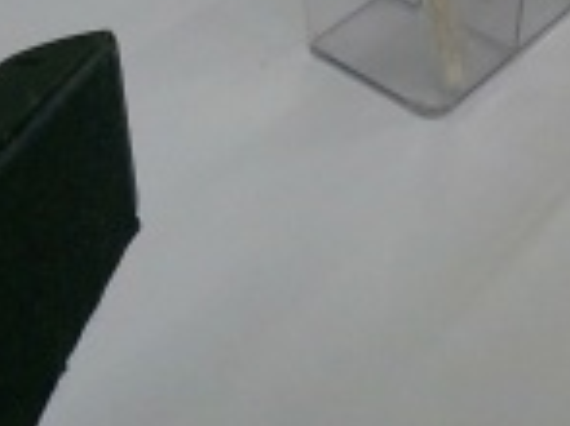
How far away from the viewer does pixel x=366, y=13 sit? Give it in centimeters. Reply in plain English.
About 25.2 cm.
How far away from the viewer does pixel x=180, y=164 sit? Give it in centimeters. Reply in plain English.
About 25.9 cm.
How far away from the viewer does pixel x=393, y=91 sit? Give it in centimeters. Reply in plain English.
About 26.9 cm.
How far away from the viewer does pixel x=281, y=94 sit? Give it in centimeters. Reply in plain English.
About 27.6 cm.
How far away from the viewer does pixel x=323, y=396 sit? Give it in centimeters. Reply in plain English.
About 20.3 cm.
